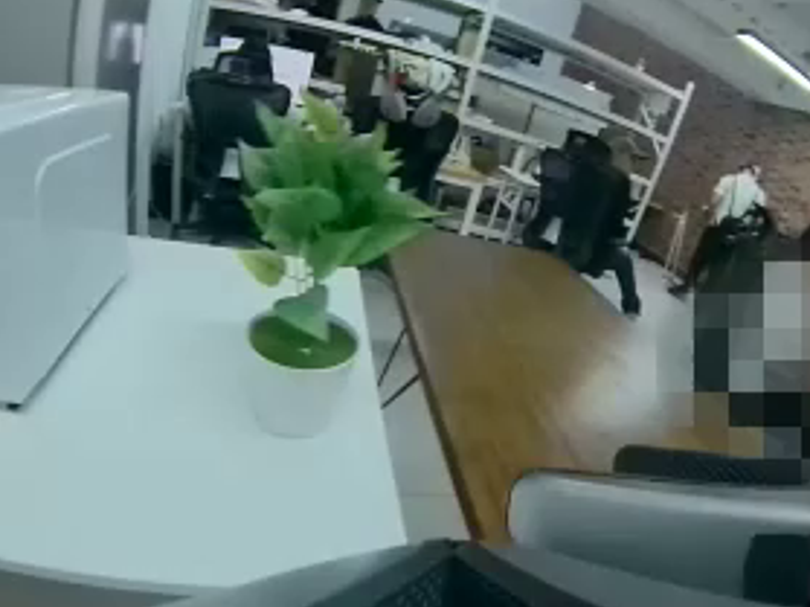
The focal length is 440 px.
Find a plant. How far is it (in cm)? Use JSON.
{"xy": [320, 201], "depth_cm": 31.4}
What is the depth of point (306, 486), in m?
0.370
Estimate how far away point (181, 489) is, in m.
0.322
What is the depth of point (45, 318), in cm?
33.8
